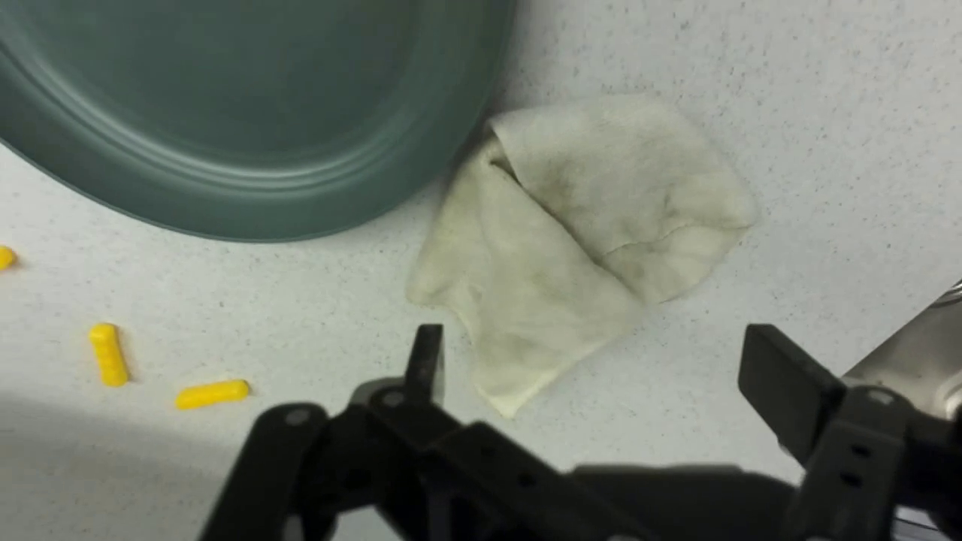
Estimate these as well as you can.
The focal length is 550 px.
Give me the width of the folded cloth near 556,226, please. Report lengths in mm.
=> About 175mm
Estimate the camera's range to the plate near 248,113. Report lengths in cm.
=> About 27.5cm
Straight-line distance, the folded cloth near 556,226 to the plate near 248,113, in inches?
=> About 6.5in
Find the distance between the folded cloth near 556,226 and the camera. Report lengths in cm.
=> About 28.7cm
